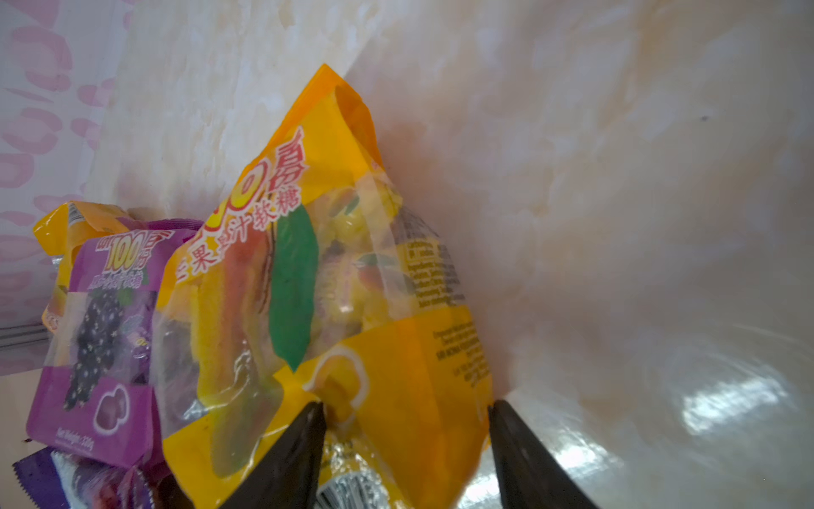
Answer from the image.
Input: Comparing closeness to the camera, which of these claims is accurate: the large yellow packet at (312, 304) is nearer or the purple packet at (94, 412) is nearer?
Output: the large yellow packet is nearer
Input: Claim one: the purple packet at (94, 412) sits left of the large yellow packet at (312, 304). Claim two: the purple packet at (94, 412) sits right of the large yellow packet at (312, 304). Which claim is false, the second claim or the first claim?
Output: the second claim
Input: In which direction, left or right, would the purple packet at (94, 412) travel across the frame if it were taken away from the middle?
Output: left
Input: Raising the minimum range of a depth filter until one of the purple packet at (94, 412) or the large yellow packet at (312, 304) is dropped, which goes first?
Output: the large yellow packet
